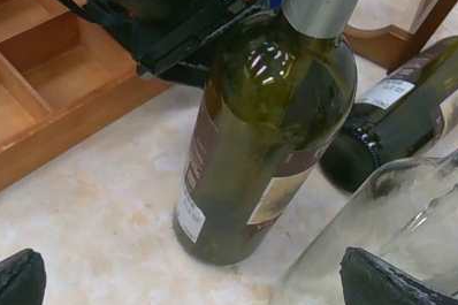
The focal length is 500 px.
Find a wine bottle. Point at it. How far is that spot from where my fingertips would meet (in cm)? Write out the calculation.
Where the fingertips would meet: pixel (193, 261), depth: about 14.9 cm
Wine bottle: pixel (279, 97), depth: about 22.7 cm
Forward = object depth - fingertip depth = 22.7 - 14.9 = 7.8 cm
Right of the fingertips: about 3.7 cm
Down from the fingertips: about -6.4 cm
Distance = sqrt(forward^2 + right^2 + down^2) = sqrt(7.8^2 + 3.7^2 + (-6.4)^2) = 10.7 cm
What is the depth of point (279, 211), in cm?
31.2
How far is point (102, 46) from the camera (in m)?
0.438
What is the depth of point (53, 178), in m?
0.403
